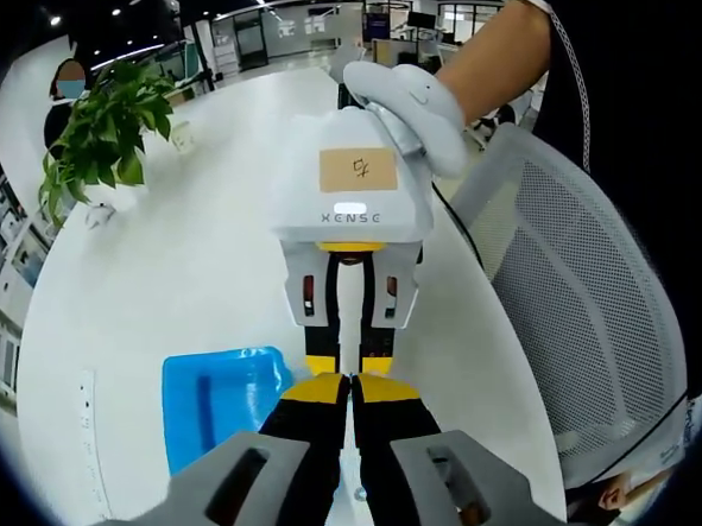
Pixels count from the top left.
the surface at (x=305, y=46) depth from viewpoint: 3.998 meters.
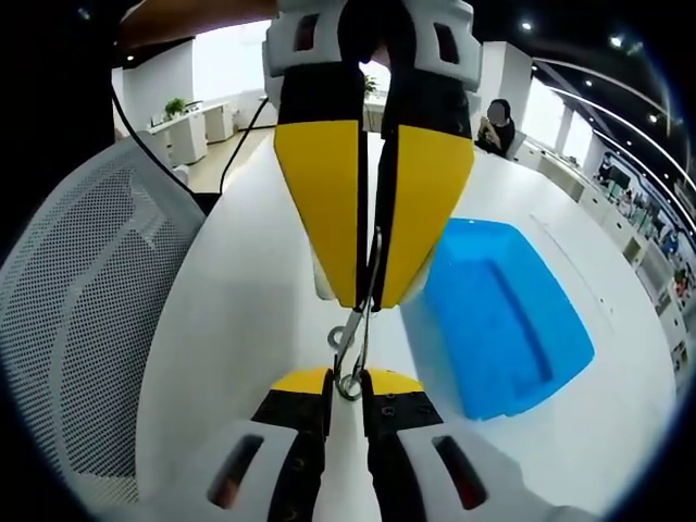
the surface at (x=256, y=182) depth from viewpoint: 0.336 meters.
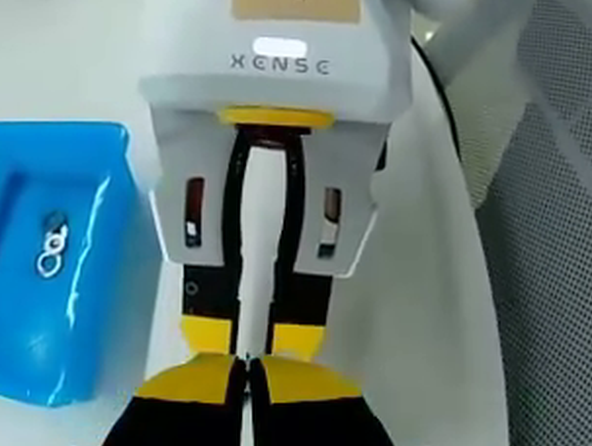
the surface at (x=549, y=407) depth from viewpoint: 0.218 meters.
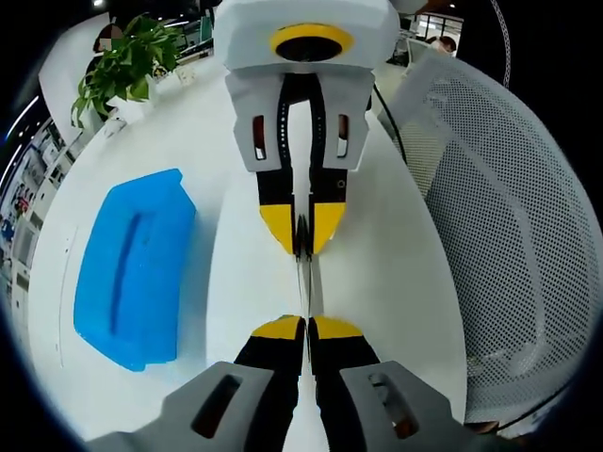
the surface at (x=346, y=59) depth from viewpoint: 0.066 meters.
